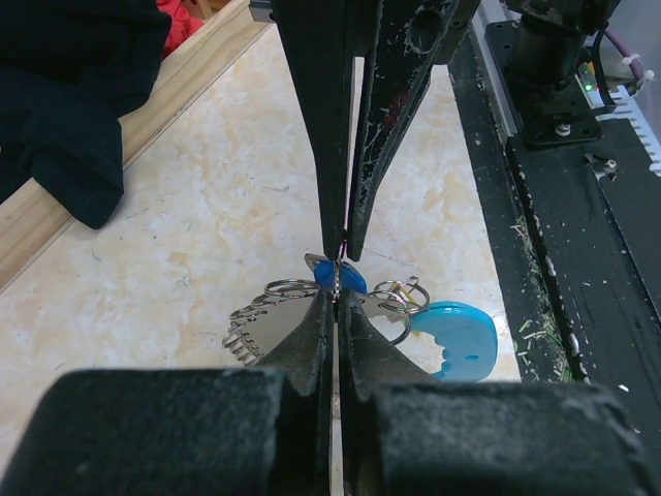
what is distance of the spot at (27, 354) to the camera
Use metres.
Approx. 0.335 metres.
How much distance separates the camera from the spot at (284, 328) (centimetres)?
Approx. 18.2 centimetres.
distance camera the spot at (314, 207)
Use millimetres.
Approx. 379 millimetres.
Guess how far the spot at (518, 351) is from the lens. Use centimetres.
Approx. 30.7 centimetres.
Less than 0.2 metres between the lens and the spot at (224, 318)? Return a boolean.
False
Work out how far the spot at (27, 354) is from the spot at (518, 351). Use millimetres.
Approx. 400 millimetres.
